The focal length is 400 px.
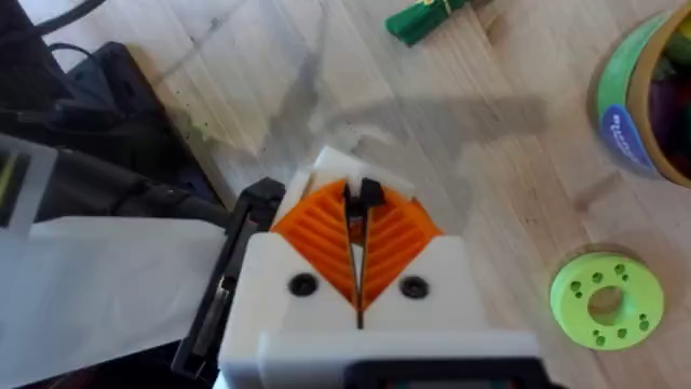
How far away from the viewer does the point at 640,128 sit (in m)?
0.256

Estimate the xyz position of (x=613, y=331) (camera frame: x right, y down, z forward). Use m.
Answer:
(0.235, 0.127, 0.352)

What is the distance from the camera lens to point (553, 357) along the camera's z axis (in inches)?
15.12

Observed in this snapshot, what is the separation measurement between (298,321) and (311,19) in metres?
0.309

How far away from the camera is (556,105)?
1.146 ft

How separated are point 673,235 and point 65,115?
1.619 ft

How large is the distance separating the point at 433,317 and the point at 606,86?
276 mm

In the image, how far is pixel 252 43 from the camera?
1.207 feet

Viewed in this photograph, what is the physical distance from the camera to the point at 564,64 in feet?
1.129

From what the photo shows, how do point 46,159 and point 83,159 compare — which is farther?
point 83,159

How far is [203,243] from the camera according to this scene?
0.622 ft

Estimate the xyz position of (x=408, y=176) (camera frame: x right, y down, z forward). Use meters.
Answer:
(0.055, -0.012, 0.372)

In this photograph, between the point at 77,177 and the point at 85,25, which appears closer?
the point at 77,177

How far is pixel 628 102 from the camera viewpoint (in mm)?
267

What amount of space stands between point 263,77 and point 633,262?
0.370 m

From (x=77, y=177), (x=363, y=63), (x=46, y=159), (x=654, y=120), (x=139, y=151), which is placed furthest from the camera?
(x=363, y=63)

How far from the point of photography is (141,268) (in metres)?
0.170

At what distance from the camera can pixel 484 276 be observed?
1.244 ft

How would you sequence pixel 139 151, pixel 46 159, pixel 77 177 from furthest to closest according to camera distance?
pixel 139 151 → pixel 77 177 → pixel 46 159

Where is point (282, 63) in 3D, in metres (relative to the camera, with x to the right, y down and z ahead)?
(-0.063, -0.117, 0.368)

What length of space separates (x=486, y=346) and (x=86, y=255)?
0.153 metres

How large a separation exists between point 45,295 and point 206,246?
6.3 centimetres

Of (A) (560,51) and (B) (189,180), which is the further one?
(B) (189,180)
